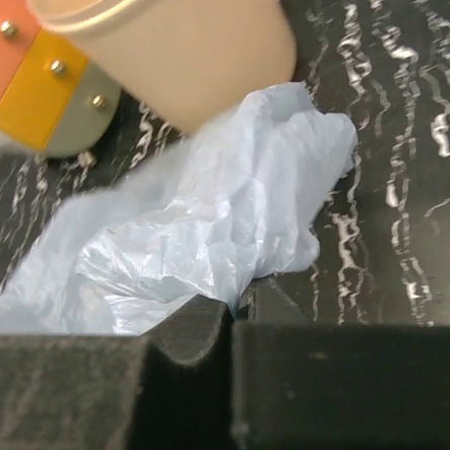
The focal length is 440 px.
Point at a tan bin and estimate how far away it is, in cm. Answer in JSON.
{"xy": [179, 25], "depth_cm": 41.8}
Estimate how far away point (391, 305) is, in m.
0.413
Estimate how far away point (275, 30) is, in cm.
51.8
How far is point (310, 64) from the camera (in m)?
0.583
